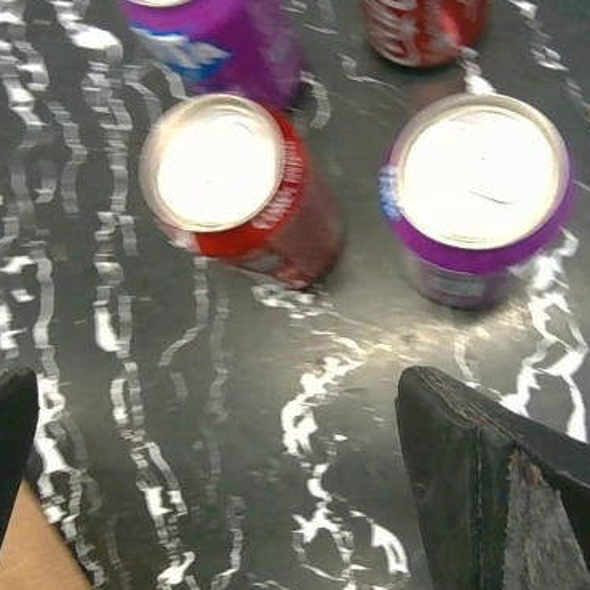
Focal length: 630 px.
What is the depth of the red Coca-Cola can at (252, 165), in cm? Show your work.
Physical span ≈ 5.9 cm
Endpoints: (219, 259), (273, 111)
Span in pixels = sqrt((273 - 219)^2 + (259 - 111)^2) = 158 px
Distance = focal length * physical span / span in pixels = 630 * 5.9 / 158 = 23.5 cm
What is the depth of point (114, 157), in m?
0.383
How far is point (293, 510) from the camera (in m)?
0.324
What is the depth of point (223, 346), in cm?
34.7
